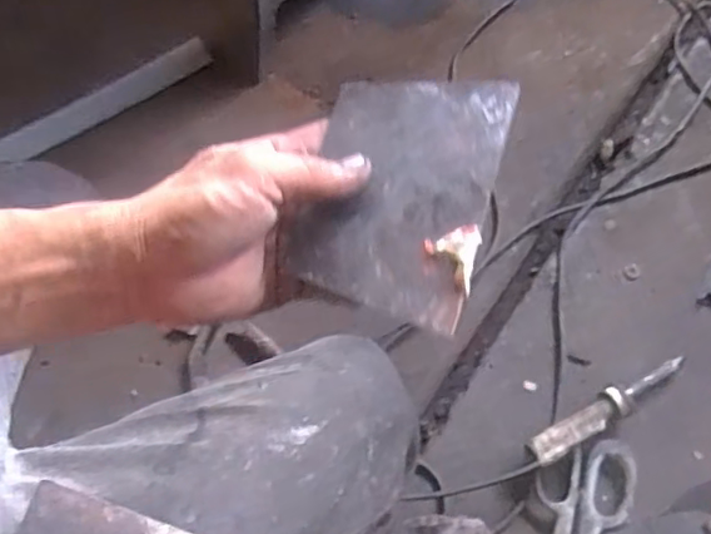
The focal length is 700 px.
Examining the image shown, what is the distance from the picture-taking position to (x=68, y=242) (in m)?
0.30

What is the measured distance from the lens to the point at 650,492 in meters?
0.64

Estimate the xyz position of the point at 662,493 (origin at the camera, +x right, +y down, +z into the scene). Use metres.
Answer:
(0.281, 0.206, 0.633)

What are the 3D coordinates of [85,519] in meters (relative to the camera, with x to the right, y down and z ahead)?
(-0.148, 0.139, 0.398)

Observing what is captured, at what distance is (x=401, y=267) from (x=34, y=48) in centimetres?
72.0

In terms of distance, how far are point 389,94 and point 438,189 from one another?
5.7cm

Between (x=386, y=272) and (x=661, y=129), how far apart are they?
2.014 ft

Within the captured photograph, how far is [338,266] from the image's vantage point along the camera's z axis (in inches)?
12.67

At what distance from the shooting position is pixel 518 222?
0.74m

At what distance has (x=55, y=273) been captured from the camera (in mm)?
302

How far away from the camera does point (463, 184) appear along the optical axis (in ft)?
1.05

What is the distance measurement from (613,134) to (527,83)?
0.12 m

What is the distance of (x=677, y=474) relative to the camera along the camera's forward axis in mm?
641

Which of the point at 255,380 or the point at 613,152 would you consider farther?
the point at 613,152

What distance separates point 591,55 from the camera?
852 millimetres

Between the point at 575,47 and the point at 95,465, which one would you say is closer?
the point at 95,465

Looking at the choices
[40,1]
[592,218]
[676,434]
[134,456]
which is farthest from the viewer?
[40,1]

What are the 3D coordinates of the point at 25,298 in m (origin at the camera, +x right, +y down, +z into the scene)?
(-0.139, 0.013, 0.306)

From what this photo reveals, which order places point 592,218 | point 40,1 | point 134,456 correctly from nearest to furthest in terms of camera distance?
1. point 134,456
2. point 592,218
3. point 40,1

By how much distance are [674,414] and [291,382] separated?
402 millimetres

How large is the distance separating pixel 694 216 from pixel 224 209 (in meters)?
0.63

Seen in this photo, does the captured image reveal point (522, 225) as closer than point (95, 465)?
No

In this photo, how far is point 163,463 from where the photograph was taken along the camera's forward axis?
43.1cm
